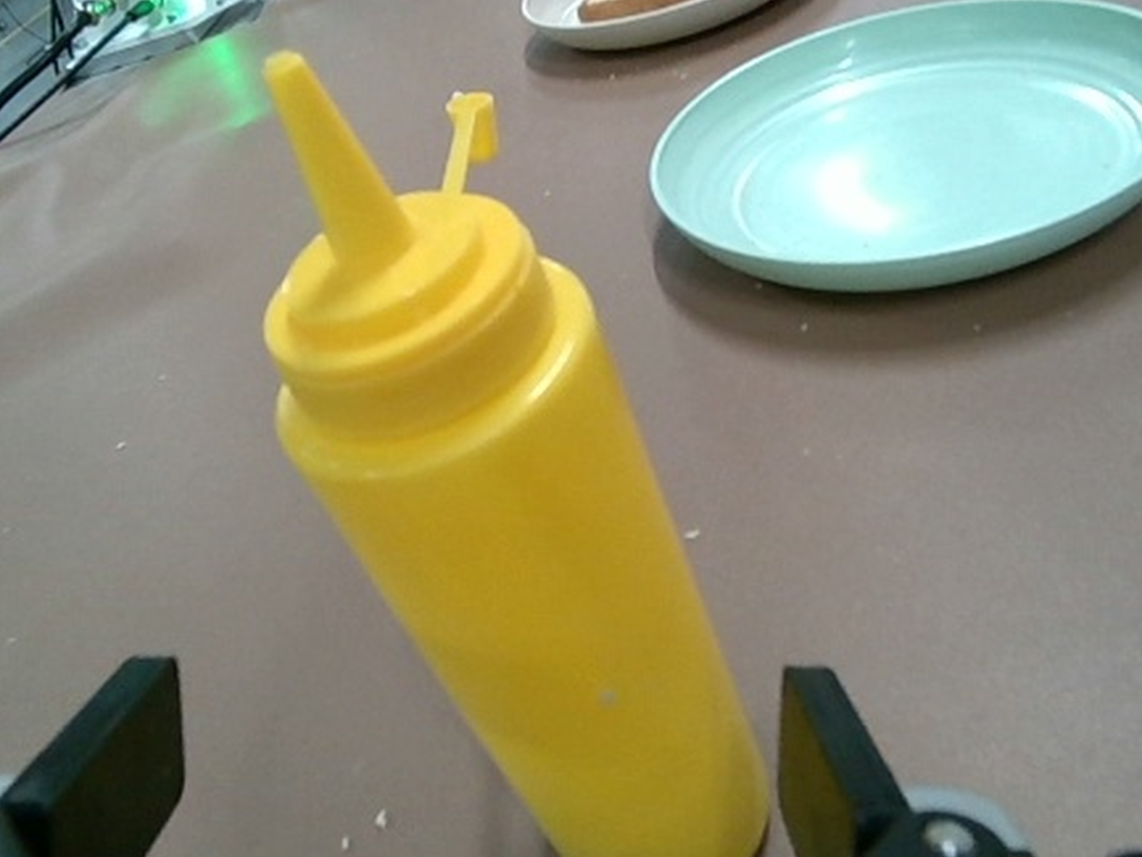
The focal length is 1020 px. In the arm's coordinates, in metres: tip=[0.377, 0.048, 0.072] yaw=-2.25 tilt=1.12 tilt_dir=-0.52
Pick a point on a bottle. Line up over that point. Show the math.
Bottle: pixel (502, 523)
Spot straight below the gripper: (490, 687)
Gap right in the image ≈ 0.017 m
Gap up in the image ≈ -0.005 m (measured parallel to the ground, though from here the point appears above the landing spot)
Image right, in the arm's axes = (cos(yaw), sin(yaw)) = (cos(-2.25), sin(-2.25)) = (-0.628, -0.778)
Image up, in the arm's axes = (-sin(yaw), cos(yaw)) = (0.778, -0.628)
Move = gap right × image right + gap up × image up = 0.017 × (-0.628, -0.778) + (-0.005) × (0.778, -0.628) = (-0.015, -0.010) m
New position = tip + move = (0.377, 0.048) + (-0.015, -0.010) = (0.362, 0.038) m
Length of the move = √((-0.015)² + (-0.010)²) = 0.018 m
Already lined up (within 0.02 m)? 0.018 < 0.02, so yes
